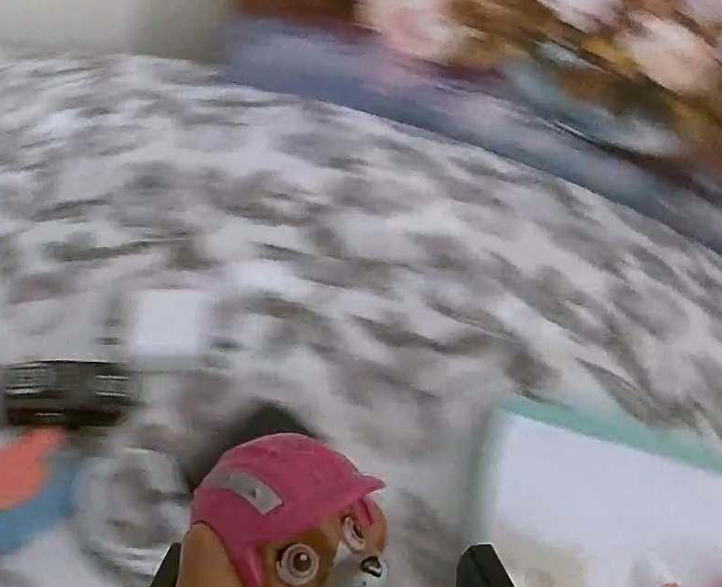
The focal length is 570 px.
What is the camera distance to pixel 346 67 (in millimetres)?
455

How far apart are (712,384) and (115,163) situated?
18.03 inches

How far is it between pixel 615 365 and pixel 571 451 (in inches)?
3.34

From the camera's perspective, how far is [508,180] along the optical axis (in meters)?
0.44

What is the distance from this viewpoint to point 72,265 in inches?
12.45

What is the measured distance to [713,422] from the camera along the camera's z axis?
32.3 cm

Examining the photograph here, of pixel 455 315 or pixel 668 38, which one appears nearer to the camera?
pixel 455 315

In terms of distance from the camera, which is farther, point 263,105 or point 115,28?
point 115,28

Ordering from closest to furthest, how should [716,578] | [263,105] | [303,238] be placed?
1. [716,578]
2. [303,238]
3. [263,105]

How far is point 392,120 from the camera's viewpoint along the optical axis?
0.47 meters

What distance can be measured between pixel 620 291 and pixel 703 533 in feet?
0.59

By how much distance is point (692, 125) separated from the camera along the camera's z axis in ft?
1.32

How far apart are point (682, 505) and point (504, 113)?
325 mm

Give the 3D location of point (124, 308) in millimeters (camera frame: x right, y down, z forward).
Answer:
(-131, 5, 295)

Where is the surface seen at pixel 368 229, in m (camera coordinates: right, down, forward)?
(0.005, -0.043, 0.374)

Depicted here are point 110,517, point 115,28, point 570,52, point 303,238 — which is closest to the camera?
point 110,517

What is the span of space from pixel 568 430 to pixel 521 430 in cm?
2.6

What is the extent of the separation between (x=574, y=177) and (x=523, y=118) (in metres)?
0.07

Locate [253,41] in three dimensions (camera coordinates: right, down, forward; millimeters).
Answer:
(-88, -223, 455)

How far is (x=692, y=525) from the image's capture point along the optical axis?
0.871 ft

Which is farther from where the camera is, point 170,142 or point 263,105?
point 263,105

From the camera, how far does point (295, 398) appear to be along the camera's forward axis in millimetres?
282

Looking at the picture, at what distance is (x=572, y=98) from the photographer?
0.42 meters
